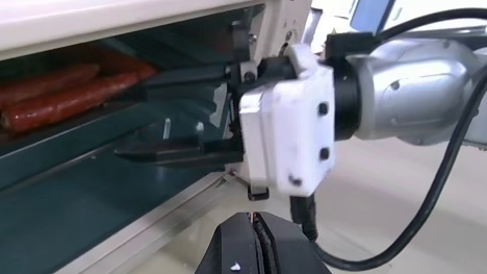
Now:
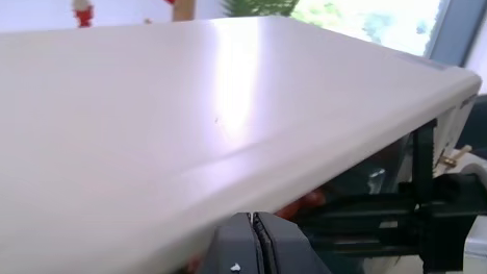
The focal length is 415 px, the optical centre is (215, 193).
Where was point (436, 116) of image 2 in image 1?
[259, 3]
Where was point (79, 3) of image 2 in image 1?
out of view
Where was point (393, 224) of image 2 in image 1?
[221, 105]
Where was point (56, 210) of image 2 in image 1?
out of view
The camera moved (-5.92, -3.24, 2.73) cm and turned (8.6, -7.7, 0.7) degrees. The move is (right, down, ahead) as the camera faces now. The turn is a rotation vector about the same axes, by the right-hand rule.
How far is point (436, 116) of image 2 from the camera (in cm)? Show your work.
Match in image 1: (259, 3)
Lens distortion: small
Corrected for the turn = (259, 3) rotated by (-8.6, 7.7, -0.7) degrees = (311, 70)
Disparity in x = 311 - 436 = -125 px
Pixels from centre = 311 - 215 = 96 px
Depth = (focal length × move right - pixels from centre × move ahead) / disparity = (415 × (-5.92) - 96 × 2.73) / (-125) = (-2456.8 - 262.08) / (-125) = -2718.88 / (-125) = 21.8 cm
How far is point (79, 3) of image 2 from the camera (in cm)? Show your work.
Match in image 1: out of view, so can't triangulate
Depth by eye ≈ 49.0 cm
